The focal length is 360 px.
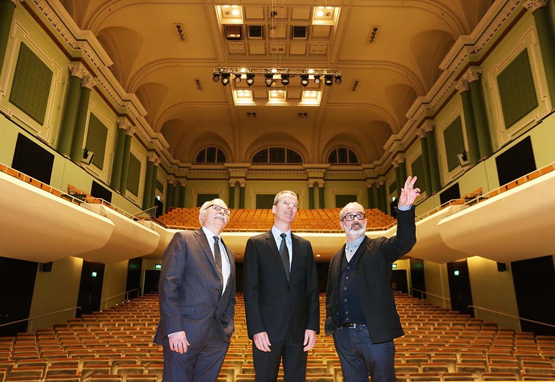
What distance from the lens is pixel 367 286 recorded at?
89.7 inches

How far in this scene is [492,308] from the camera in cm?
995

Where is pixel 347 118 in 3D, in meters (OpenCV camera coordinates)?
(3.63, -3.80, 18.88)

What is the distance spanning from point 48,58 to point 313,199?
1431 centimetres

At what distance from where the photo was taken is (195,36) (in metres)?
13.0

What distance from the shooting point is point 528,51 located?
8828mm

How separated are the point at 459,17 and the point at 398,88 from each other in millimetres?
4929

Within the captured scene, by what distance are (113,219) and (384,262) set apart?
24.5 ft

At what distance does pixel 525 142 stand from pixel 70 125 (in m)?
12.1

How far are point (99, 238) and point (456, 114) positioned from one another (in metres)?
11.4

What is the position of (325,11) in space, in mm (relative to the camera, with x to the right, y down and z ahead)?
(1603, -5972, 12023)

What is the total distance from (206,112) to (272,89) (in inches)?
172

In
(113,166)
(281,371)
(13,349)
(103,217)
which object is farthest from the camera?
(113,166)

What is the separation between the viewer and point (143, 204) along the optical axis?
16.1 metres

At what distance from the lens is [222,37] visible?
12969 mm

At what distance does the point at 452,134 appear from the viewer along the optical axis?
12523mm

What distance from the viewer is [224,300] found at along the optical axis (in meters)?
2.37

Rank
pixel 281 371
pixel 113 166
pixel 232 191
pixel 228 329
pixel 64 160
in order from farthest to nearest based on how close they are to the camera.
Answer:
pixel 232 191
pixel 113 166
pixel 64 160
pixel 281 371
pixel 228 329

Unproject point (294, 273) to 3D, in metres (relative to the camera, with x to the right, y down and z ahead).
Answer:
(0.11, 0.54, 2.40)

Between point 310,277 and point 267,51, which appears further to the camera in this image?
point 267,51

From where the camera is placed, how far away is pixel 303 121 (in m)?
19.5

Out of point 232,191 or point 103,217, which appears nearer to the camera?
point 103,217
